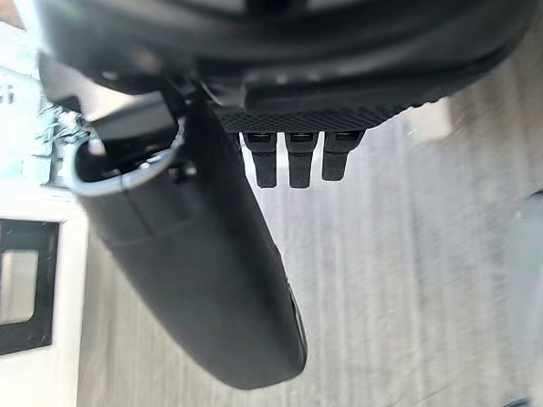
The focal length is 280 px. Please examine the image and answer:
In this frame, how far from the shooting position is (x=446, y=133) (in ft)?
1.774

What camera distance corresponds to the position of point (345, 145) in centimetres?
12.9

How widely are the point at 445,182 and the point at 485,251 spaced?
5.70 inches

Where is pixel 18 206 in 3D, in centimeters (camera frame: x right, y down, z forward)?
(-107.8, 1.4, 119.6)

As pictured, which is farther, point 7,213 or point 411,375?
point 7,213

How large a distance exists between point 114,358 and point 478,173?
1362 mm

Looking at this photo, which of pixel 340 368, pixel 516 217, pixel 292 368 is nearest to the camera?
pixel 292 368

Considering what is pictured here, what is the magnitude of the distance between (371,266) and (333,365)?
243 millimetres

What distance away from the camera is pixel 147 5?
1.58 inches

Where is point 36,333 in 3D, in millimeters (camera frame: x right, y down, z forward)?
(-1002, 556, 1183)

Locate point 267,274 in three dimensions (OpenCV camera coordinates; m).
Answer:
(-0.001, 0.015, 0.058)

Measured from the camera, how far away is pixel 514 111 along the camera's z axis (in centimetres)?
48.1

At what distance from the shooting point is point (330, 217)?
669 millimetres

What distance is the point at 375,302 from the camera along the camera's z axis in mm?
584

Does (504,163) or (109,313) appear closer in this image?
(504,163)

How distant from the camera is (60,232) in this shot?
1.313m

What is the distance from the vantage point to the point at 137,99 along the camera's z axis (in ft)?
0.167

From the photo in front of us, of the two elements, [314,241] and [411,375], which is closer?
[411,375]

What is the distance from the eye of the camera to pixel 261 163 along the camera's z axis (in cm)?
14.5

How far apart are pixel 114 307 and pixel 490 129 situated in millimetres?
1376

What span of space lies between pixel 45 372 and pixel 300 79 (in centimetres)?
166.8

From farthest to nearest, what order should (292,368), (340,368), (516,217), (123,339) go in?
1. (123,339)
2. (340,368)
3. (516,217)
4. (292,368)

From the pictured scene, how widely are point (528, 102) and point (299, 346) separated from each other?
0.634 meters
